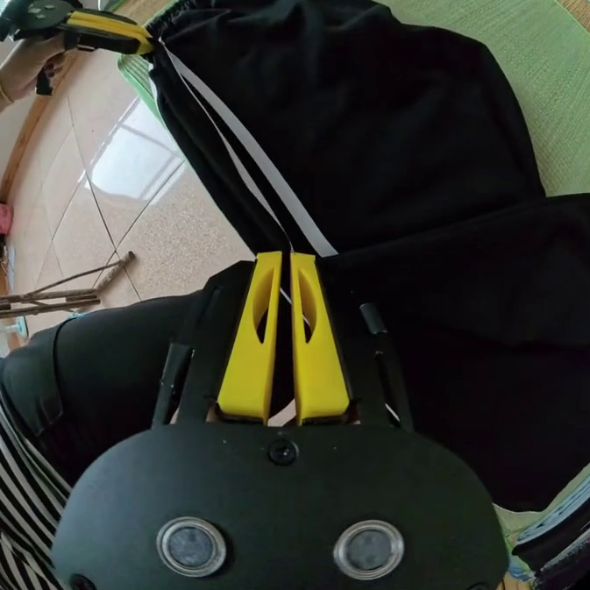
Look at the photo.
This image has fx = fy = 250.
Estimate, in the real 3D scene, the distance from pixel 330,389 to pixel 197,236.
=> 48.2 inches.
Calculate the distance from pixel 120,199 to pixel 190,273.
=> 28.8 inches.
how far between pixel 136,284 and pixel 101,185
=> 30.5 inches.
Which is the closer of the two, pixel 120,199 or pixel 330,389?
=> Pixel 330,389.
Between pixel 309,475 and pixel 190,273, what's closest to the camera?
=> Pixel 309,475.
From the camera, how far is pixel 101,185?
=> 49.5 inches.
